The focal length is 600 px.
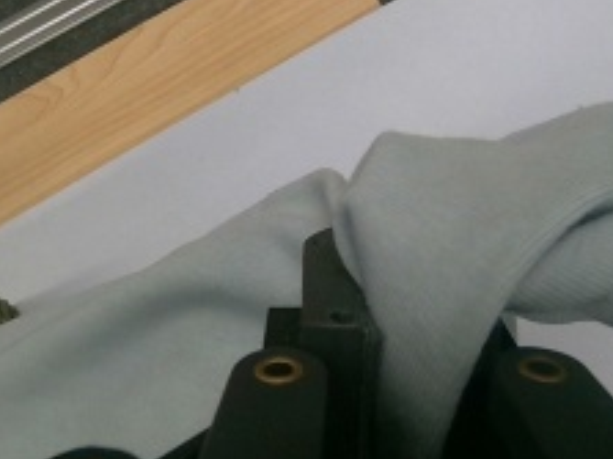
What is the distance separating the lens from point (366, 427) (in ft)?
0.276

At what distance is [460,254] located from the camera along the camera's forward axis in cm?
8.2

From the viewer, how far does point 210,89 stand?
42.1 centimetres

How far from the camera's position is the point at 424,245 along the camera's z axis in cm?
8.5

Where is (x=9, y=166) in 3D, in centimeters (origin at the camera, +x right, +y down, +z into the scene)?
(-20.7, -4.4, 41.8)

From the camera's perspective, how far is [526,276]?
82 millimetres

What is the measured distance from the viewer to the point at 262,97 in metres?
0.391

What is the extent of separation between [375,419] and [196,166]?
0.314 meters

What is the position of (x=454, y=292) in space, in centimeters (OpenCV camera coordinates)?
(2.0, 0.8, 8.0)

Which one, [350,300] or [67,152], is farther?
[67,152]

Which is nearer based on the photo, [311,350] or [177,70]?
[311,350]

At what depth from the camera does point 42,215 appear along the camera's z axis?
38.3 cm

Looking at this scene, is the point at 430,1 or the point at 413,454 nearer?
the point at 413,454

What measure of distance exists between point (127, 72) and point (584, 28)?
1.020 ft

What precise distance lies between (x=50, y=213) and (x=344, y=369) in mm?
348

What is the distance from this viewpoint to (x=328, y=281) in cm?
9.3

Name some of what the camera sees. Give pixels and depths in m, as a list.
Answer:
- cloth [553, 229]: 0.078 m
